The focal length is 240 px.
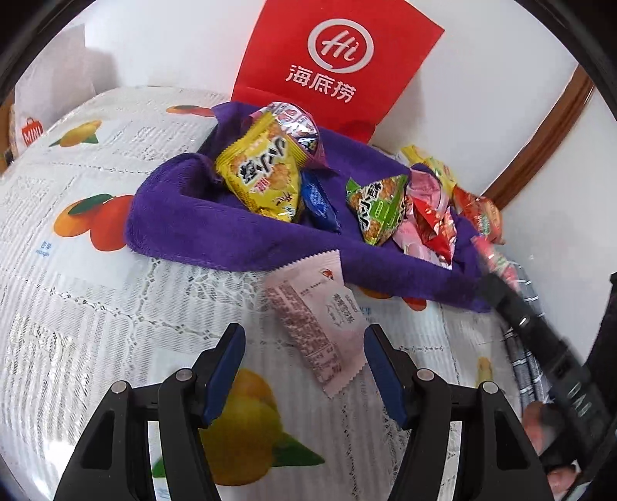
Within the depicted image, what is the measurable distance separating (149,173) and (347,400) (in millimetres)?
226

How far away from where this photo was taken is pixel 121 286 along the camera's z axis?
0.347ft

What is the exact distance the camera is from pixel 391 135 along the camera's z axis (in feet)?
1.387

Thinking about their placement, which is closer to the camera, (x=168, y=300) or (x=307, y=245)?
(x=168, y=300)

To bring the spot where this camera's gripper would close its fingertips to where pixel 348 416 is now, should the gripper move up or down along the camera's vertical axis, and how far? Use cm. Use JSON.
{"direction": "down", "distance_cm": 5.1}

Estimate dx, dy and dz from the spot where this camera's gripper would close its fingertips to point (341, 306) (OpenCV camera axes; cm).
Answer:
(2.2, -1.2, 0.8)

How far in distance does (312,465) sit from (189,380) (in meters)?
0.082

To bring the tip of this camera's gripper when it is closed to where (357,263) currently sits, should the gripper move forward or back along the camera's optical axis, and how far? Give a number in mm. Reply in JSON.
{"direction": "forward", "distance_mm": 24}

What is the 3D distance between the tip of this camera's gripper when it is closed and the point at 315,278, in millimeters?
30

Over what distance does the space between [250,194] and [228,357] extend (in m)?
0.110

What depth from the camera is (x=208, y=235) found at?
12.4 cm

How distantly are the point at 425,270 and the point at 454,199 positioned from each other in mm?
323

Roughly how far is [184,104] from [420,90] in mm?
431

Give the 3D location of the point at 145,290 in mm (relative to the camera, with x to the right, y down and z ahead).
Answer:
(-90, 13, 112)

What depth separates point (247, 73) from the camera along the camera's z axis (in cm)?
23.1

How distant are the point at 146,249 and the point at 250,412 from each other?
0.110 metres

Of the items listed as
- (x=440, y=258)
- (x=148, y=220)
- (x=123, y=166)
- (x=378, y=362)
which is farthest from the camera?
(x=440, y=258)

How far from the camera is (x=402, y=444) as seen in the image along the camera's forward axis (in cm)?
11.2

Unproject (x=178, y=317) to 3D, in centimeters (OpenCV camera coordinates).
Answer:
(-6.8, 2.7, 11.3)

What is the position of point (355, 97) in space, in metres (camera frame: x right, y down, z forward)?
(0.071, -0.240, 0.264)

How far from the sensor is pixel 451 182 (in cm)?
39.3

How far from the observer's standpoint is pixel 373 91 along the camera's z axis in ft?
0.836

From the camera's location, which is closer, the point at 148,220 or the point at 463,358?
the point at 148,220

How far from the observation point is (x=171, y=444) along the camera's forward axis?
0.137 ft

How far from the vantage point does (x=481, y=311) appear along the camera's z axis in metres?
0.237

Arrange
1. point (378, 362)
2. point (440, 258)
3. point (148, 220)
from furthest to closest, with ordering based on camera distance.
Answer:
1. point (440, 258)
2. point (148, 220)
3. point (378, 362)

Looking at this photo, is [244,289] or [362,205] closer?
[244,289]
